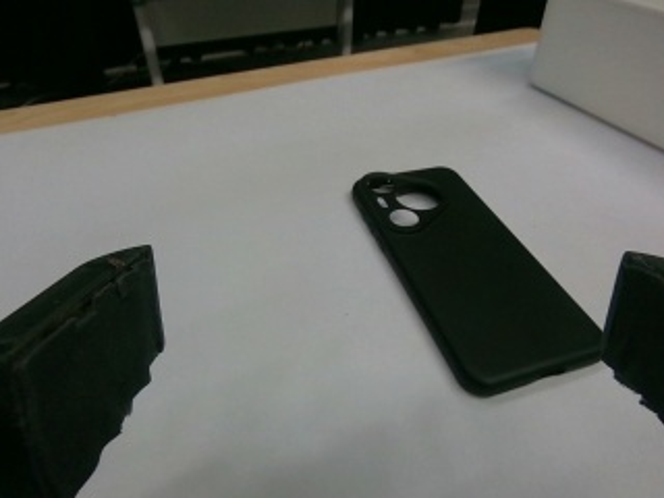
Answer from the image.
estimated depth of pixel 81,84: 61.9 inches
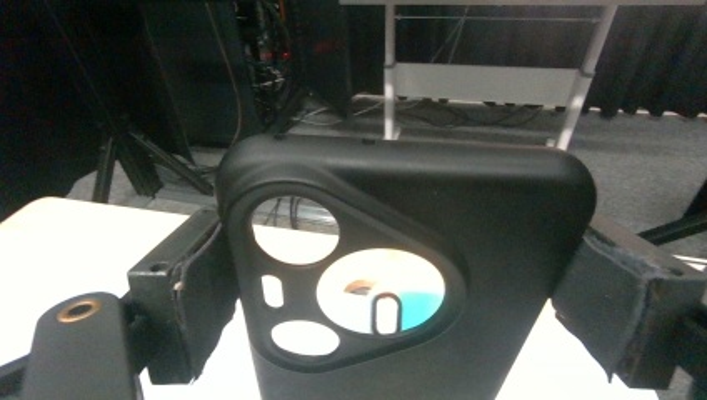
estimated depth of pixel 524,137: 69.5 inches
